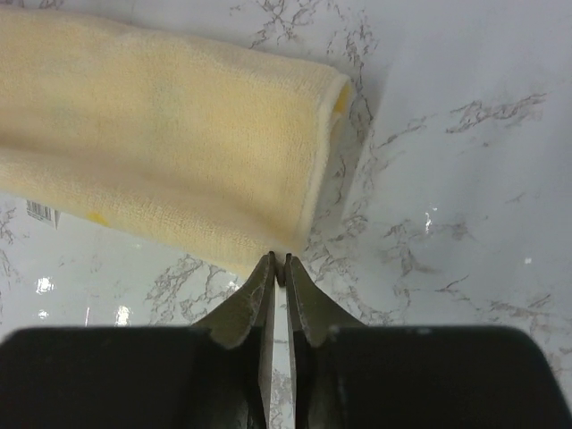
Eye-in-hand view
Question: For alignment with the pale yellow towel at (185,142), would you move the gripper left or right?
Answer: Left, that's it.

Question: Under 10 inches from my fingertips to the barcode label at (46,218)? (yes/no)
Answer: Yes

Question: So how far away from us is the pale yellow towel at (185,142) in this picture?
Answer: Roughly 7.5 inches.

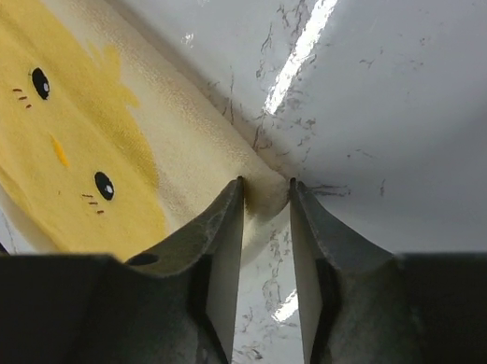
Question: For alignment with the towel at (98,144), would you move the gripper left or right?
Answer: Left, that's it.

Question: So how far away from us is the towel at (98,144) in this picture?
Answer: Roughly 8.1 inches.

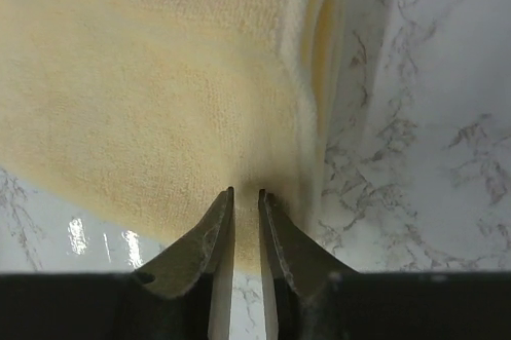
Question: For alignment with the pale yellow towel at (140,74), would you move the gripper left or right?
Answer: Left, that's it.

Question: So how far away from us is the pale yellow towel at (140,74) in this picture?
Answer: Roughly 6.3 inches.

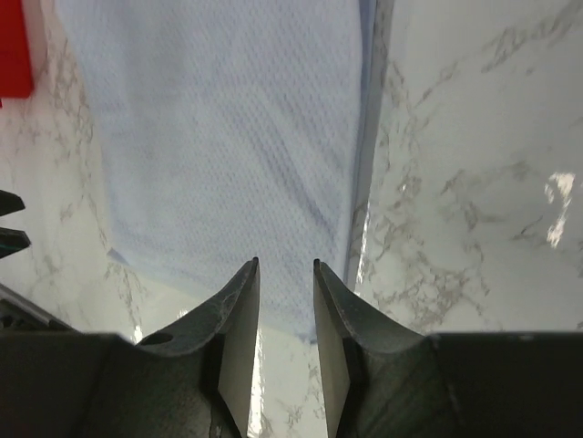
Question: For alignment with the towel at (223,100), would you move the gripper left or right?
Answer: Left, that's it.

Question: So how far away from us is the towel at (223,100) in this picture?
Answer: Roughly 9.3 inches.

